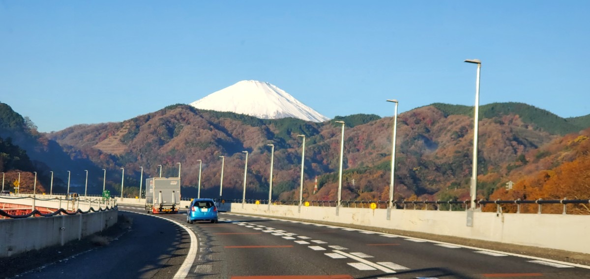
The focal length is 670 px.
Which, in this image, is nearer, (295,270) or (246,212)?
(295,270)

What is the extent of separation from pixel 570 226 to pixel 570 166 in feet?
214

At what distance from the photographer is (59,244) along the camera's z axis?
18797 mm

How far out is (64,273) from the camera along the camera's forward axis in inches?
512

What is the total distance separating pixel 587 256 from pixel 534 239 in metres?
2.70

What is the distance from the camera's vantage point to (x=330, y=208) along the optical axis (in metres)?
43.7

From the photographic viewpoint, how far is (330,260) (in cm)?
1509

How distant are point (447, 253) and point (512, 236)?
3603mm

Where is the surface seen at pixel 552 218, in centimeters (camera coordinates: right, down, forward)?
(673, 208, 1756)

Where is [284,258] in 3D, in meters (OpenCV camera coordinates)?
(-0.24, 2.81, 15.82)

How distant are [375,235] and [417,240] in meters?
3.65

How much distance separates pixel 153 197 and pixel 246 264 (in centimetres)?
5454

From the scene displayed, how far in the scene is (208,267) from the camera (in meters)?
13.8

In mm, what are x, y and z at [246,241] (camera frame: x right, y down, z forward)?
(-1622, 3399, 22266)

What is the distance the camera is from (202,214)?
40.2 meters

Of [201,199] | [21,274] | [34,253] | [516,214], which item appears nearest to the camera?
[21,274]

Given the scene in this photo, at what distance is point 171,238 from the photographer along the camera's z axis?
24.4m

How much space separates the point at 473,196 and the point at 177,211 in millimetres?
51170

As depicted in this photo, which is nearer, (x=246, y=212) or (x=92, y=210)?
(x=92, y=210)

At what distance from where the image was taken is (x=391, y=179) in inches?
1431

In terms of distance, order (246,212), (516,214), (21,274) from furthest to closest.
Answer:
(246,212), (516,214), (21,274)

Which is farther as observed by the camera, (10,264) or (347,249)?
(347,249)

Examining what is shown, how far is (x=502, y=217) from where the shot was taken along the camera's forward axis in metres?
20.4
